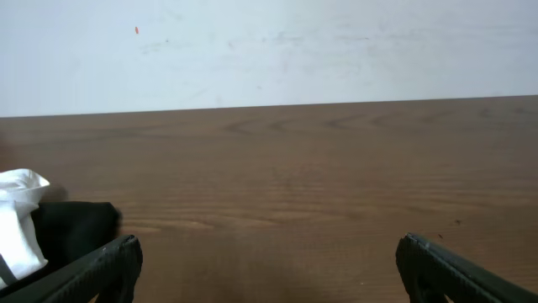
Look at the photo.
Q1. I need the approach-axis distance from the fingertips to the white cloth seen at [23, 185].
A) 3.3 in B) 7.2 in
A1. B) 7.2 in

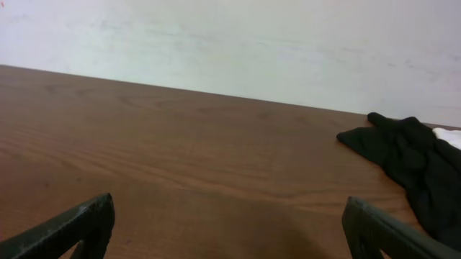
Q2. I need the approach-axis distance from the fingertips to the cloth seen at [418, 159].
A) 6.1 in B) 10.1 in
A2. B) 10.1 in

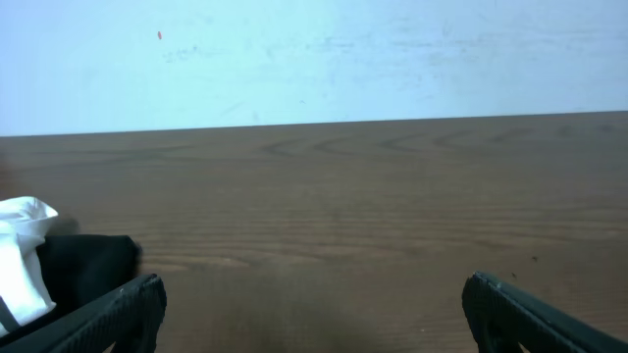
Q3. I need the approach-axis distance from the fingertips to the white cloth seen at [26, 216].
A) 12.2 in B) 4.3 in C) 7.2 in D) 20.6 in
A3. C) 7.2 in

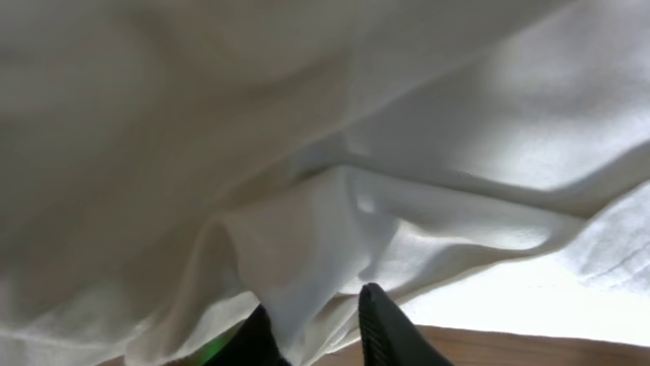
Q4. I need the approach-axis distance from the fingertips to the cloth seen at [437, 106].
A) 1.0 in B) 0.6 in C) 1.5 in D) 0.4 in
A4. A) 1.0 in

